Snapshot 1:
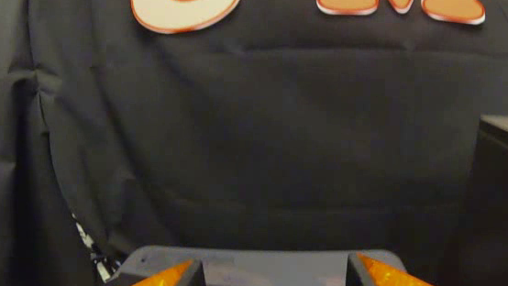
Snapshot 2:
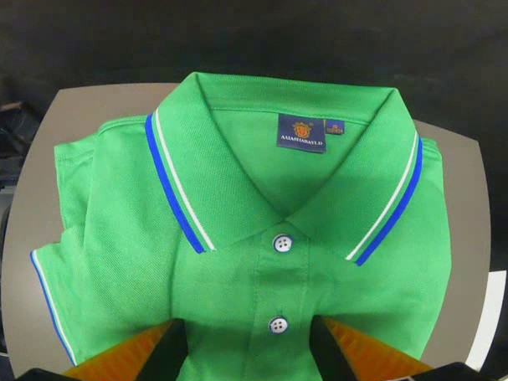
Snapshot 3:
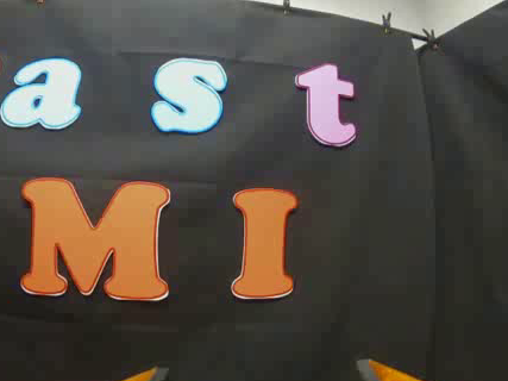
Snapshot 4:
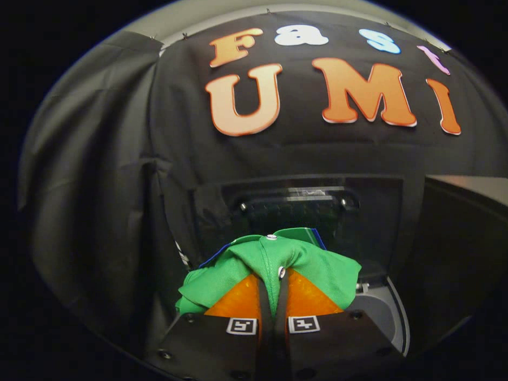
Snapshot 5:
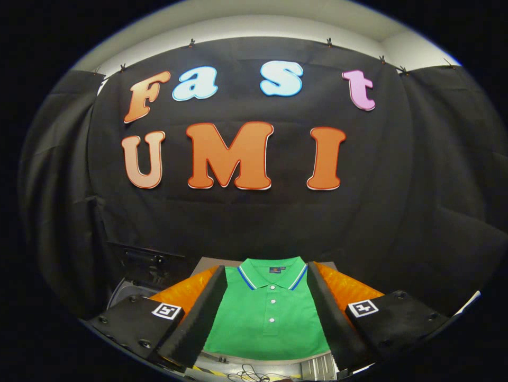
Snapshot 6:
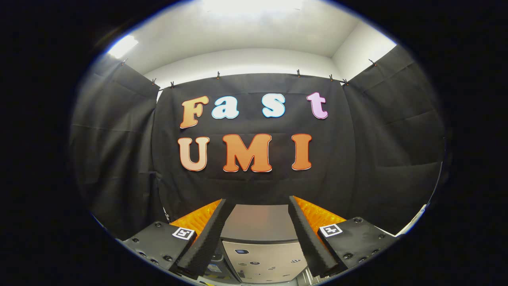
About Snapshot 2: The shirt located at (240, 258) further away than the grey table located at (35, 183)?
no
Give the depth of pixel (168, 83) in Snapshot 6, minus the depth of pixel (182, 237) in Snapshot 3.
30.4 cm
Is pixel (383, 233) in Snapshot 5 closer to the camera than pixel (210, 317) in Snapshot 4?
no
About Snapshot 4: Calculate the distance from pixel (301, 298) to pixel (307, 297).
~0.4 cm
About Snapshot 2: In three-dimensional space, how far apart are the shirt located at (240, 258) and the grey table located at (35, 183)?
~20.9 cm
